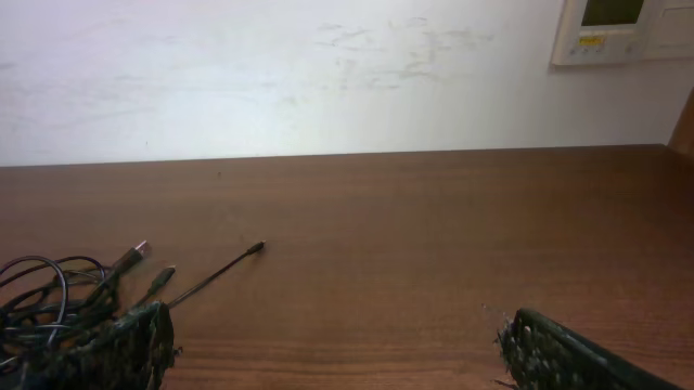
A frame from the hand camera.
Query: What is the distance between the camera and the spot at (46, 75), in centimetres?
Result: The distance from the camera to the spot at (46, 75) is 56.4 cm.
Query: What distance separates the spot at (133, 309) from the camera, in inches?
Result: The camera is separated from the spot at (133, 309) by 12.8 in.
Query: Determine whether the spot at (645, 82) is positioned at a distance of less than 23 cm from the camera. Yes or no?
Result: no
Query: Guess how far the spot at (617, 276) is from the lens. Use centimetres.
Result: From where the picture was taken, the spot at (617, 276) is about 33.8 cm away.
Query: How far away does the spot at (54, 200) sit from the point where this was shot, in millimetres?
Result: The spot at (54, 200) appears at a camera distance of 517 mm.
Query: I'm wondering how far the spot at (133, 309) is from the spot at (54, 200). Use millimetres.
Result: The estimated distance from the spot at (133, 309) to the spot at (54, 200) is 317 mm.
